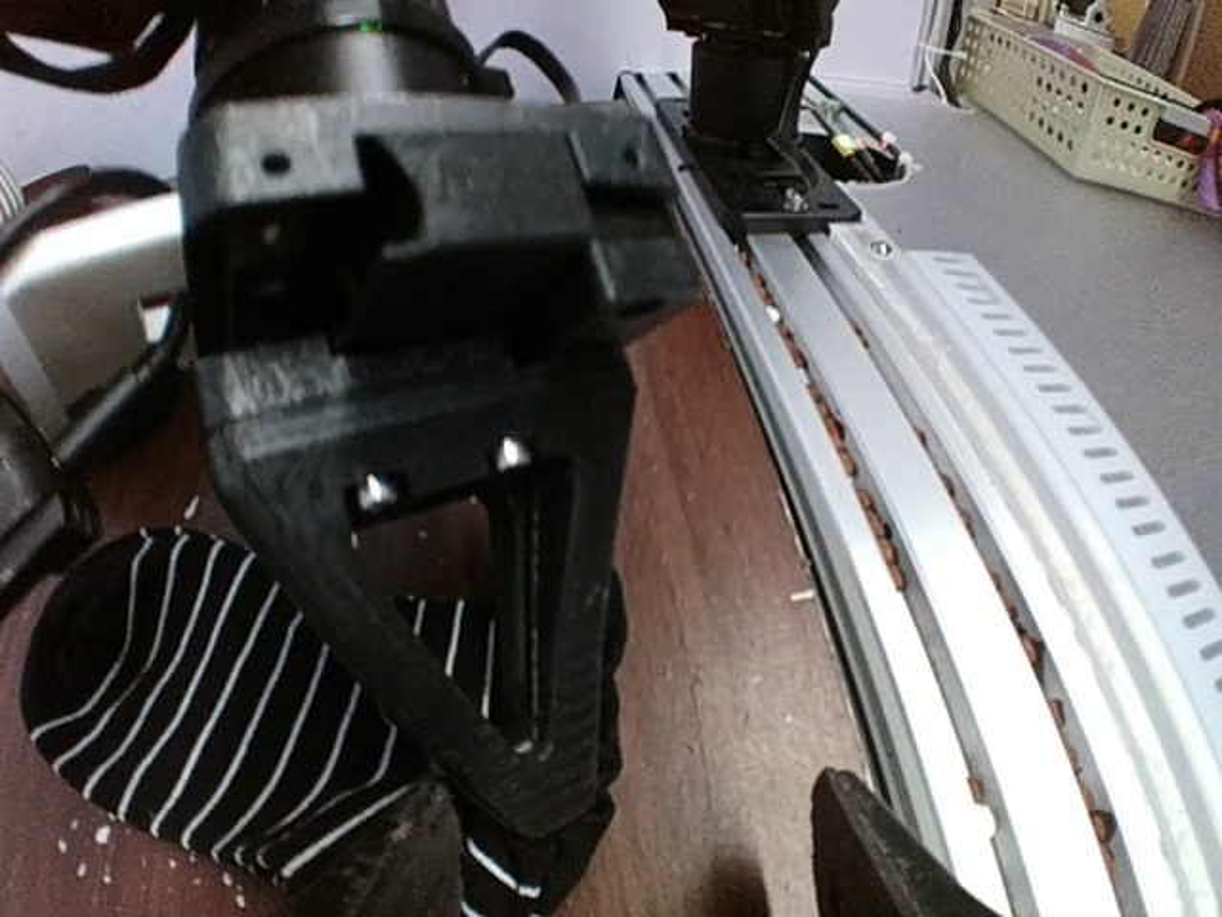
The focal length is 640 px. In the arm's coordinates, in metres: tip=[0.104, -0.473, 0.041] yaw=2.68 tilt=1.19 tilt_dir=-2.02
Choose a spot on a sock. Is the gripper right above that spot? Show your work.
Sock: pixel (184, 698)
Spot straight below the gripper: (638, 840)
Error right in the picture ≈ -0.114 m
Error up in the picture ≈ 0.019 m
Picture right, in the arm's axes = (cos(yaw), sin(yaw)) = (cos(2.68), sin(2.68)) = (-0.895, 0.445)
Picture up, in the arm's axes = (-sin(yaw), cos(yaw)) = (-0.445, -0.895)
Move = error right × picture right + error up × picture up = -0.114 × (-0.895, 0.445) + 0.019 × (-0.445, -0.895) = (0.094, -0.068) m
Goal = tip + move = (0.104, -0.473) + (0.094, -0.068) = (0.198, -0.541) m
Length of the move = √(0.094² + (-0.068)²) = 0.116 m
Lined up (within 0.02 m)? 0.116 ≥ 0.02, so no
